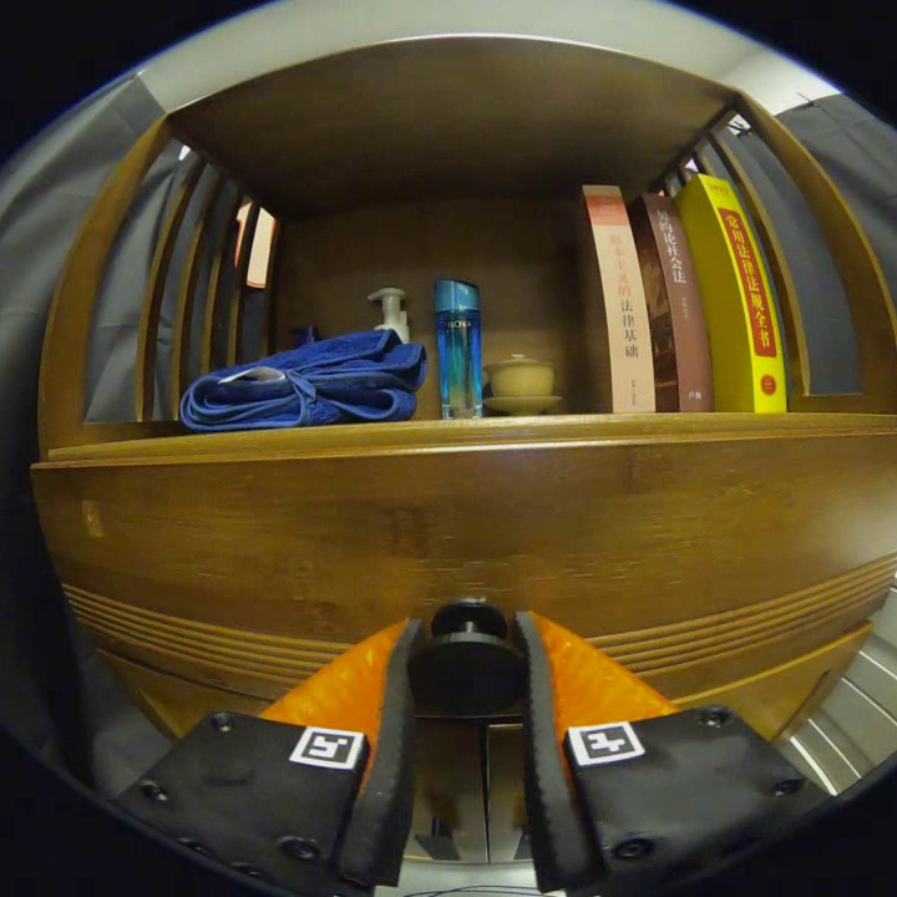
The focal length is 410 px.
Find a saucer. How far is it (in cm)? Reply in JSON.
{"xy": [523, 404], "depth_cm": 44.2}
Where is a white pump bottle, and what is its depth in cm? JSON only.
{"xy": [391, 312], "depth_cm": 47.5}
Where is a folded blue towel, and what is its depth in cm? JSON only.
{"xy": [305, 383], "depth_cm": 26.0}
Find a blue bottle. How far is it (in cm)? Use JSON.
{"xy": [457, 345], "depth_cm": 45.5}
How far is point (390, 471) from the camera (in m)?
0.15
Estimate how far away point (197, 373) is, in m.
0.35
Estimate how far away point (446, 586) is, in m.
0.15
